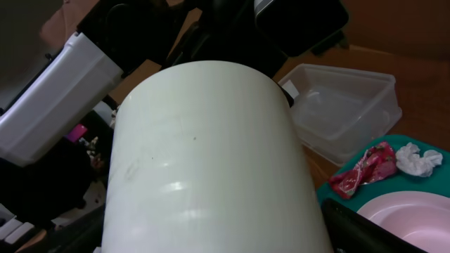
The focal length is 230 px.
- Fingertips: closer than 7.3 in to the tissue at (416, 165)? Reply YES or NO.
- NO
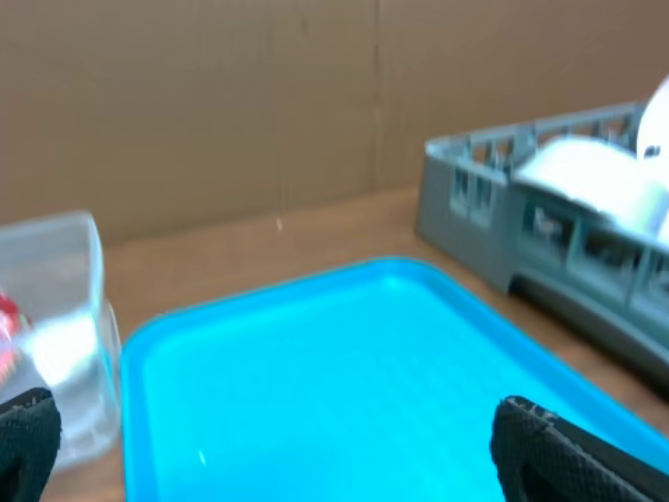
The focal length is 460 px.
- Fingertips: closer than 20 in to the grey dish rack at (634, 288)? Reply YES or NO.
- YES
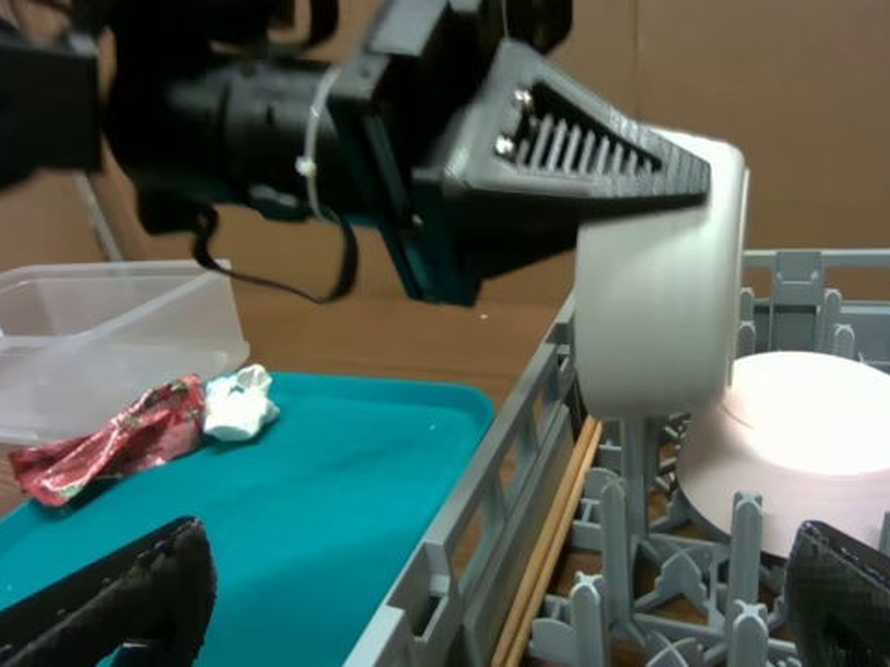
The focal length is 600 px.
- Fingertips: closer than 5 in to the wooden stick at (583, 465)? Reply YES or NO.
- NO
